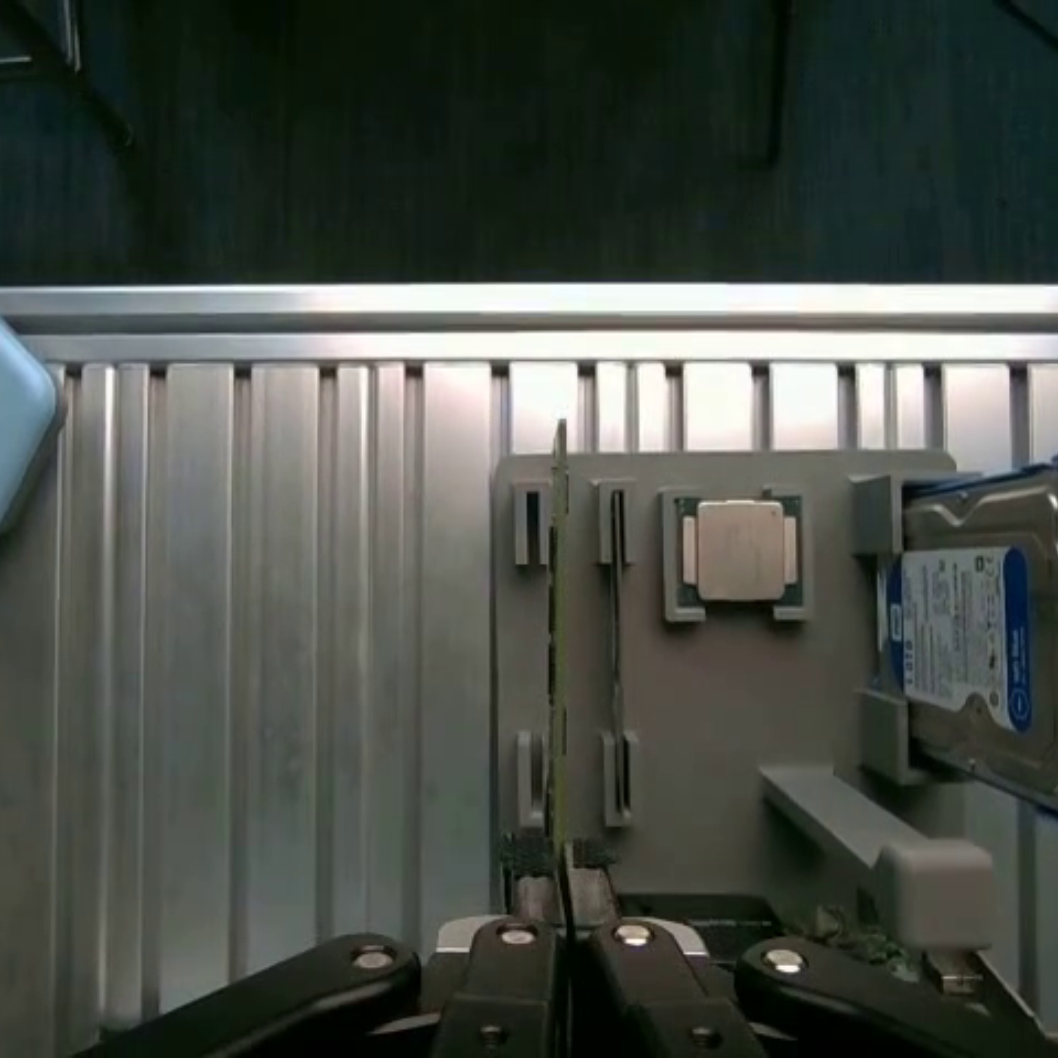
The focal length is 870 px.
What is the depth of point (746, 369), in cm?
39.9
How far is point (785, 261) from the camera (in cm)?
125.1
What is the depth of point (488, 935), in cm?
10.9
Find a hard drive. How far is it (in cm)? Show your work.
Pixel: (1028, 644)
Edge pixels: (1030, 797), (1036, 467)
Size in pixels = √((1036 − 1030)² + (797 − 467)²) = 330 px
True size ≈ 10.2 cm
Distance = focal length × true size ÷ size in pixels = 870 × 10.2 ÷ 330 = 26.9 cm
